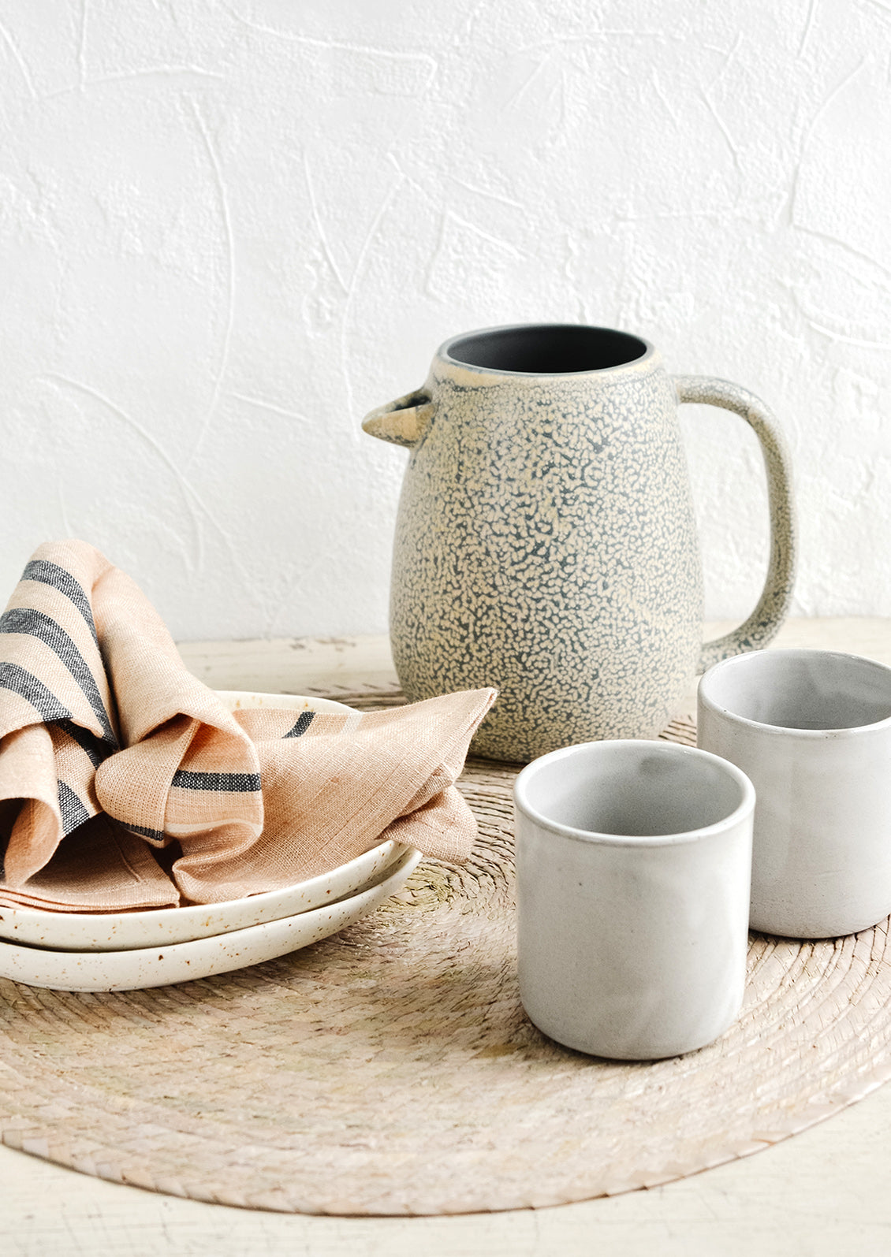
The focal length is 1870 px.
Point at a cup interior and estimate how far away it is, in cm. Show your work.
Pixel: (631, 790)
Opposite edges: (517, 787), (749, 787)
Span in the image = 749 − 517 = 232 px
True span ≈ 8.6 cm
Depth = focal length × true span / span in the image = 1870 × 8.6 / 232 = 69.3 cm
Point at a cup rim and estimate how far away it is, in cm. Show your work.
Pixel: (637, 838)
Opposite edges: (513, 796), (753, 798)
Span in the image = √((753 − 513)² + (798 − 796)²) = 240 px
True span ≈ 8.2 cm
Depth = focal length × true span / span in the image = 1870 × 8.2 / 240 = 63.9 cm
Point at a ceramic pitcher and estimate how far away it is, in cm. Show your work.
Pixel: (563, 536)
Opposite edges: (544, 329), (582, 739)
Span in the image = √((582 − 544)² + (739 − 329)²) = 412 px
True span ≈ 18.3 cm
Depth = focal length × true span / span in the image = 1870 × 18.3 / 412 = 83.1 cm
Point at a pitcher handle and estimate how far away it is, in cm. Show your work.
Pixel: (779, 515)
Opposite edges: (741, 388), (766, 642)
Span in the image = √((766 − 741)² + (642 − 388)²) = 255 px
True span ≈ 12.3 cm
Depth = focal length × true span / span in the image = 1870 × 12.3 / 255 = 90.2 cm
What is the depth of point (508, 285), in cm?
100.7
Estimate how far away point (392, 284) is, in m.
1.003
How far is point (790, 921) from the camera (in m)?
0.721
